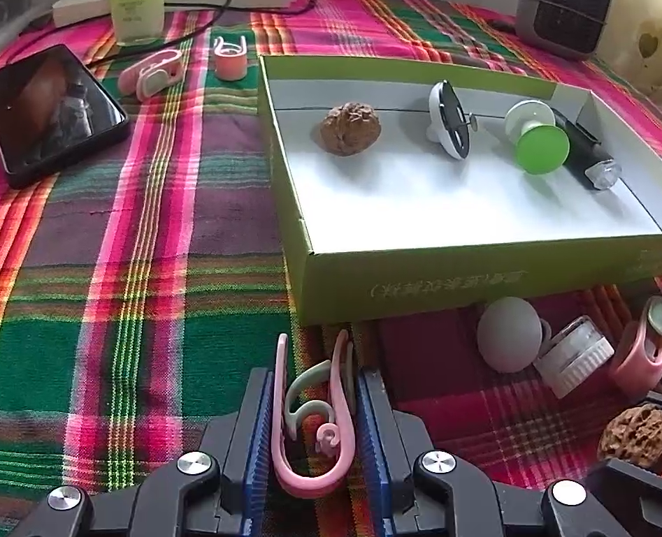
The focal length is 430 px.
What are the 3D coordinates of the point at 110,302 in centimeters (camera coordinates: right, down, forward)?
(-8.0, 1.2, 14.2)

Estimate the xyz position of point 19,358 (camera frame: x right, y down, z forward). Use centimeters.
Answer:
(-11.0, 3.2, 12.1)

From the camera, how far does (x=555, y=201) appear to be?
0.699ft

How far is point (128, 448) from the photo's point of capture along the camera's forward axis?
110 millimetres

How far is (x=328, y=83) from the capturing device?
0.224m

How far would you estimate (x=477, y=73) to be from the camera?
0.235 metres

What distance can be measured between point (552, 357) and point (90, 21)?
47.7 centimetres

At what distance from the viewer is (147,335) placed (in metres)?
0.136

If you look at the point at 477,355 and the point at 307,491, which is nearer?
the point at 307,491

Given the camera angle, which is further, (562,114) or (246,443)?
(562,114)

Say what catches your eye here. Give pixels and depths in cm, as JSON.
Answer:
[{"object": "pink clip", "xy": [309, 425], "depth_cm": 12.1}]

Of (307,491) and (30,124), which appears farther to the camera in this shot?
(30,124)

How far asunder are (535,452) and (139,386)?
13.3cm

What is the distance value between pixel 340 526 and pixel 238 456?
48 mm

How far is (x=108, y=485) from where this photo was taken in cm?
10.2

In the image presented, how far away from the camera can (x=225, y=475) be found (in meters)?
0.074

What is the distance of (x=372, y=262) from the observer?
0.404ft

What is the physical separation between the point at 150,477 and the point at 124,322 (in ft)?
0.259
